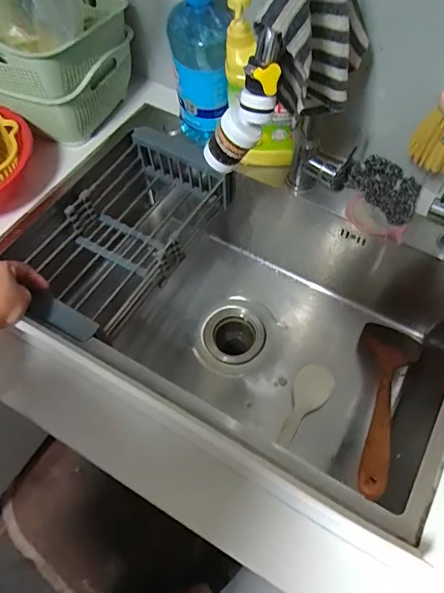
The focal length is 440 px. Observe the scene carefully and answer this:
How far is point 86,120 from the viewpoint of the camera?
721mm

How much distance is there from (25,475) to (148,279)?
78.6 centimetres

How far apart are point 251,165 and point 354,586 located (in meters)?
0.578

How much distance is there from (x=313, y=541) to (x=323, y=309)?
43.4 cm

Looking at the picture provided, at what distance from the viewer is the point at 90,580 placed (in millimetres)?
1071

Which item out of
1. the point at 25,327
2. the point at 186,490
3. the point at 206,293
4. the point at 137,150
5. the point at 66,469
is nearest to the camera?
the point at 186,490

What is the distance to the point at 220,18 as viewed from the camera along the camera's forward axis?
2.010ft

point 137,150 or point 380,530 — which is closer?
point 380,530

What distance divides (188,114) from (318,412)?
1.736 feet

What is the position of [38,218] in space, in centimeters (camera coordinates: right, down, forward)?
(-28.8, -12.3, 70.2)

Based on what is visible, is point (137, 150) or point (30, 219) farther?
point (137, 150)

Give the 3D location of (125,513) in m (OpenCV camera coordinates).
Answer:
(-0.247, 0.560, 1.136)

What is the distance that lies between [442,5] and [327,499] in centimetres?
59.7

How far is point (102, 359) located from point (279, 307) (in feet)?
1.250

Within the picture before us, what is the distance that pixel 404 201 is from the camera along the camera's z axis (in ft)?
2.106

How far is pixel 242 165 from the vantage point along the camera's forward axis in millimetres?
705

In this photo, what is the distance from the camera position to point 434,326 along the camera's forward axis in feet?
2.399

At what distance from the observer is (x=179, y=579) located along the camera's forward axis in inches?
41.40

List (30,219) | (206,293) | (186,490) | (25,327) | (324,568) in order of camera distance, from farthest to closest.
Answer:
(206,293) → (30,219) → (25,327) → (186,490) → (324,568)

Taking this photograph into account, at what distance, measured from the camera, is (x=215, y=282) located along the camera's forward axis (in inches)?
35.24

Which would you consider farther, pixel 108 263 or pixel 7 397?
pixel 108 263

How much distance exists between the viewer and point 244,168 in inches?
27.97

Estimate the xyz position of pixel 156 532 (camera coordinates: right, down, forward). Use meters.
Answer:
(-0.166, 0.600, 1.114)
